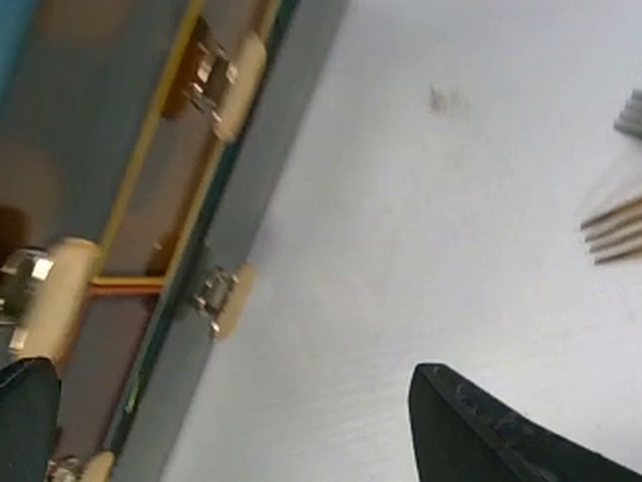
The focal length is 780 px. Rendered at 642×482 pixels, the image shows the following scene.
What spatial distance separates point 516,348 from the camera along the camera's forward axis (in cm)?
37.6

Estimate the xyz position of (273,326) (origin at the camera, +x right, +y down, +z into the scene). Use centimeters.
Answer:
(-2.5, 4.4, 39.7)

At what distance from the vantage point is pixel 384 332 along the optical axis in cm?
38.7

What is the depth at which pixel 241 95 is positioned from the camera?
284 millimetres

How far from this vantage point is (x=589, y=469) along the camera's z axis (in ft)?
0.302

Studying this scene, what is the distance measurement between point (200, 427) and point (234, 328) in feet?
0.183

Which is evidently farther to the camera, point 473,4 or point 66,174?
point 473,4

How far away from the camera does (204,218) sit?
0.318 meters

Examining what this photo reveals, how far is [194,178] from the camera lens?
0.964ft

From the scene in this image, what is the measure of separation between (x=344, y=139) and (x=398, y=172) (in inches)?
1.26

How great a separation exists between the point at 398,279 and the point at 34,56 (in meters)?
0.242

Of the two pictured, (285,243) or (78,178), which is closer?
(78,178)

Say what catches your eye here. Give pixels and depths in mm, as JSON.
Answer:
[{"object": "drawer", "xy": [241, 228], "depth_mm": 370}]

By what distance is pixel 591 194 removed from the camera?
0.375 metres

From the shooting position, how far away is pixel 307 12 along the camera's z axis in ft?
1.122

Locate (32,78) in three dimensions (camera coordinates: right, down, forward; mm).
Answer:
(-69, -39, 181)

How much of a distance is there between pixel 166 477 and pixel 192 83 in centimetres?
22.9

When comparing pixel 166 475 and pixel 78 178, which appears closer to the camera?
pixel 78 178
